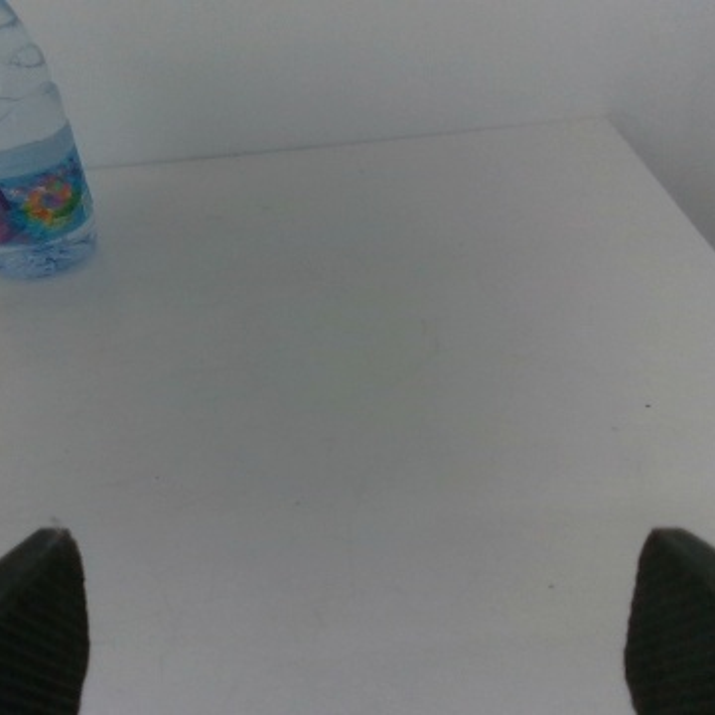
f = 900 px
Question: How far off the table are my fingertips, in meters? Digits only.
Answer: 0.139

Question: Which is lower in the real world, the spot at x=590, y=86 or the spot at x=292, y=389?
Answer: spot at x=292, y=389

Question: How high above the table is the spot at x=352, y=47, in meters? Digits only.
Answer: 0.067

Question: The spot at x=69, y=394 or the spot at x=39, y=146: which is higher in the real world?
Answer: spot at x=39, y=146

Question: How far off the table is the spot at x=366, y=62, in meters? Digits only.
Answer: 0.056

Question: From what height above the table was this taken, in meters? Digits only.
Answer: 0.234

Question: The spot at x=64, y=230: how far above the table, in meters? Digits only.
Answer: 0.026

